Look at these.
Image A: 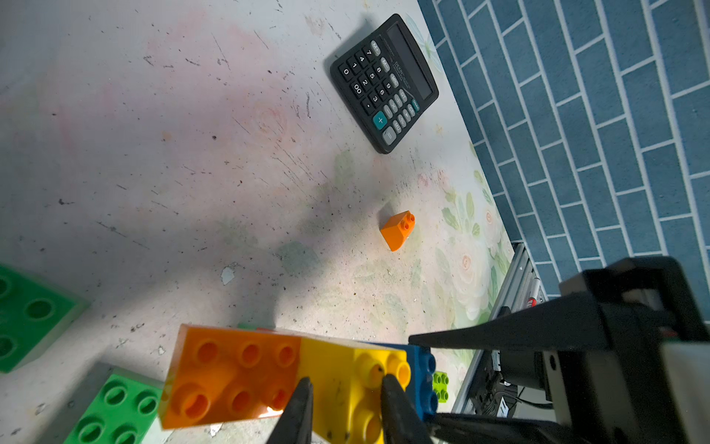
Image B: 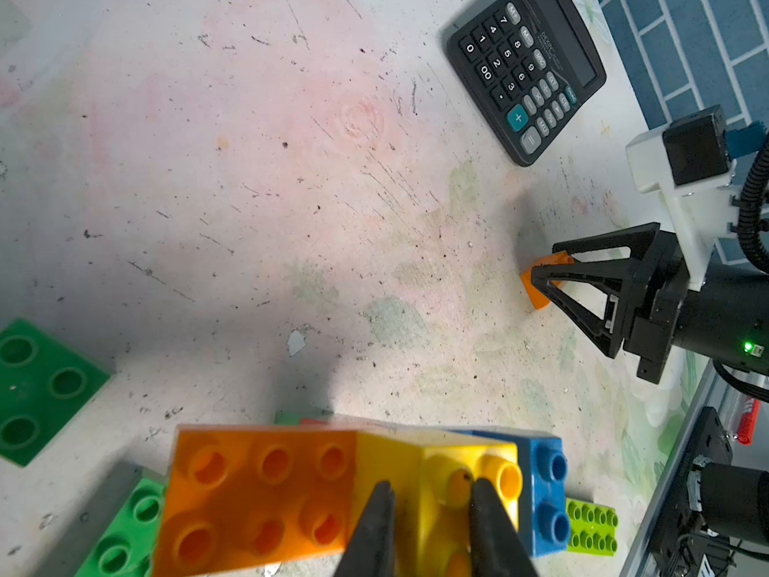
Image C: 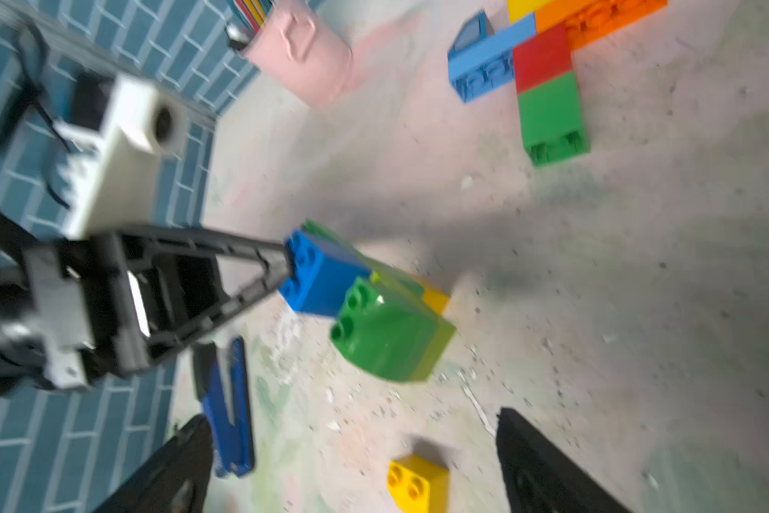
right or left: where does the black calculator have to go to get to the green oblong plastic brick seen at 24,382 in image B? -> left
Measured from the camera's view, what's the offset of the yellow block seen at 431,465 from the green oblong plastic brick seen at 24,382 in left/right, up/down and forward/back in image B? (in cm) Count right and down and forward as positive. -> (+12.7, +0.6, -3.7)
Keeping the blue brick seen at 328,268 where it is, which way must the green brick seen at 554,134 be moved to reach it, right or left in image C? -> left
